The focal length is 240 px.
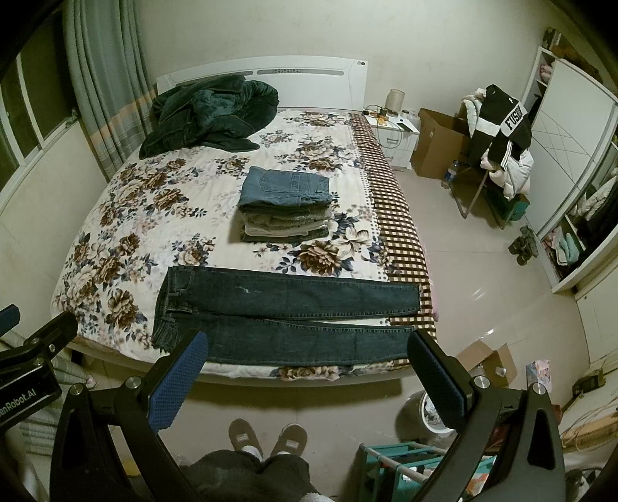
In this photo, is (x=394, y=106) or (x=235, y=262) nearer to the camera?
(x=235, y=262)

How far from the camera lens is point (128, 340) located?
1.979ft

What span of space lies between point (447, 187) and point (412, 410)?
71.42 inches

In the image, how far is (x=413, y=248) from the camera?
822 mm

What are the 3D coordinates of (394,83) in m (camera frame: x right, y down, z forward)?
(0.713, -1.459, 1.432)

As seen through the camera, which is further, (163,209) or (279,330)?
(163,209)

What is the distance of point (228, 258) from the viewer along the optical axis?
76.7cm

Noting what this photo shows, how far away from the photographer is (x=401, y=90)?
1.484 m

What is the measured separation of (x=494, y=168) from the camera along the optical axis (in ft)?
3.772

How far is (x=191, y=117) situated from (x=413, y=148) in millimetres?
1655

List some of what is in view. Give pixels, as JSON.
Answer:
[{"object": "clothes-laden chair", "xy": [497, 142]}, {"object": "teal rack", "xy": [402, 463]}]

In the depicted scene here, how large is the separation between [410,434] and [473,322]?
0.767m

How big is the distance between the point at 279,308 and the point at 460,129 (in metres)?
2.306

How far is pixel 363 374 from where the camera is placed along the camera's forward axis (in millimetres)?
638

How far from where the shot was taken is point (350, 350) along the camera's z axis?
64.3cm

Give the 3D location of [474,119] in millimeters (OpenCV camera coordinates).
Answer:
(1239, -1060, 1191)

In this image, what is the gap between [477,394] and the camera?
0.063 m

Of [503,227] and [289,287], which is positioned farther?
[503,227]
